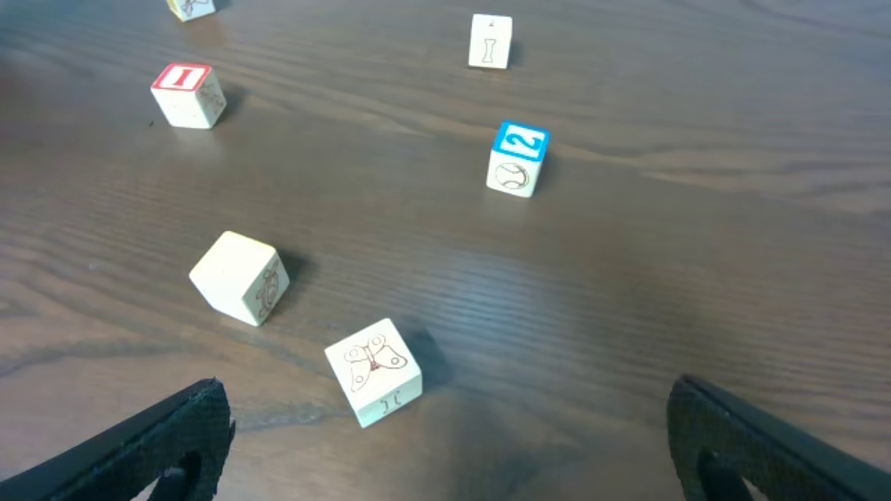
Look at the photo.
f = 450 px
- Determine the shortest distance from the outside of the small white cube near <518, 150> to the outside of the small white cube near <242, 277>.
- About 12.6 cm
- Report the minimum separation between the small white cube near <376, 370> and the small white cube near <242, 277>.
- About 4.5 cm
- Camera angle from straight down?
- About 36°
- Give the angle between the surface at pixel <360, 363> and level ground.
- About 6°
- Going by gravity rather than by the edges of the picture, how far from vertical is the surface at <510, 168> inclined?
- About 2°
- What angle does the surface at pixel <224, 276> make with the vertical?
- About 87°
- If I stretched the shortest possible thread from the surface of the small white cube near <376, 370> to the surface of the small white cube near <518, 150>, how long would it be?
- About 11.4 cm
